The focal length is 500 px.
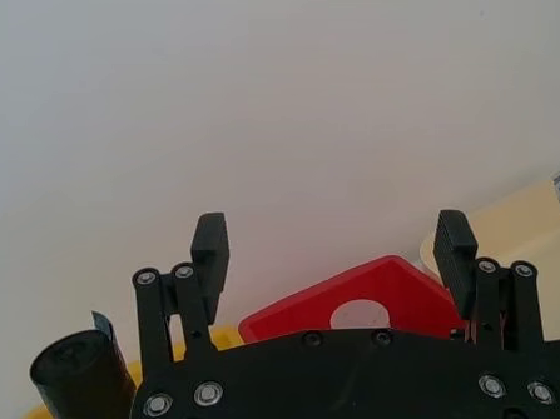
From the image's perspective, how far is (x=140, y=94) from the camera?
0.446m

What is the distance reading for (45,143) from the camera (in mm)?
429

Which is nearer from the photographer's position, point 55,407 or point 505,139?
point 55,407

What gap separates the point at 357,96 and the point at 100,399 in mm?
367

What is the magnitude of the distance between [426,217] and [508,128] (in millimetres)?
164

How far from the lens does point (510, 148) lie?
2.080 ft

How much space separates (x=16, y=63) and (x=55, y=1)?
5.8cm

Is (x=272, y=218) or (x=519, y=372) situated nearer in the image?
(x=519, y=372)

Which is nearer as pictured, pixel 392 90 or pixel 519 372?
pixel 519 372

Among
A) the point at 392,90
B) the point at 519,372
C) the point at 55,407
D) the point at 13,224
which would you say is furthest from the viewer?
the point at 392,90

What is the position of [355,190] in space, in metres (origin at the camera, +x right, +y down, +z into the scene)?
(0.087, -0.022, 0.560)

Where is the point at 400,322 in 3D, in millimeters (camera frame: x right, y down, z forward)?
(133, 124, 540)

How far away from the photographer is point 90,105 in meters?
0.434

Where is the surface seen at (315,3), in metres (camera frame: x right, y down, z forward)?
(0.035, -0.204, 0.474)

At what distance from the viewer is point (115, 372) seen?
34.9 cm

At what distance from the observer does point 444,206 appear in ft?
2.037

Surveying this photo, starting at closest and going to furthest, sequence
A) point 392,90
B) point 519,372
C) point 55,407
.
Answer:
point 519,372
point 55,407
point 392,90

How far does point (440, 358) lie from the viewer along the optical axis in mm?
118

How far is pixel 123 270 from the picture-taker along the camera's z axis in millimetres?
493

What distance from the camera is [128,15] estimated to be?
16.70 inches

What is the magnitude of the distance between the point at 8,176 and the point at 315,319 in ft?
1.041

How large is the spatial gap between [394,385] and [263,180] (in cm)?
40.5

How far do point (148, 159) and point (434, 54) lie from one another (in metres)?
0.333
